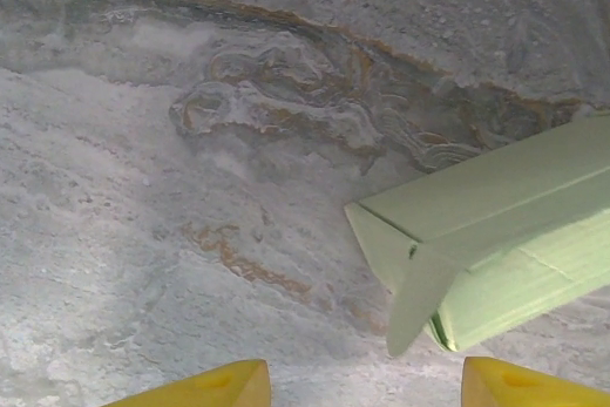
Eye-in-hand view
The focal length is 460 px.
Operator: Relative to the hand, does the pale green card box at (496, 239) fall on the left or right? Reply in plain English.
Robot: Relative to my fingers, the pale green card box is on my right.
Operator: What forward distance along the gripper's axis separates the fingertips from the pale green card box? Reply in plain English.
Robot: The remaining forward travel before the fingers are even with the pale green card box is 56 millimetres.
